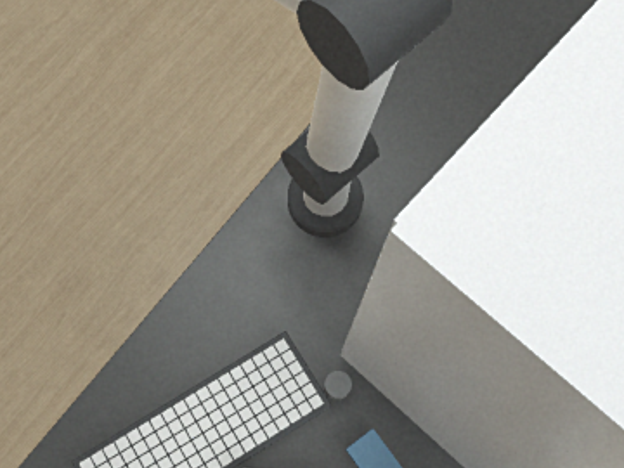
the keyboard at (200, 435)-the spot at (345, 101) closer to camera	the spot at (345, 101)
viewer distance to the spot at (175, 65)	82 in
the spot at (548, 155) depth from viewpoint	21 in
the spot at (148, 427) z-depth	41 in
the spot at (292, 186) range from camera	45 in
the spot at (318, 210) distance from lens	44 in
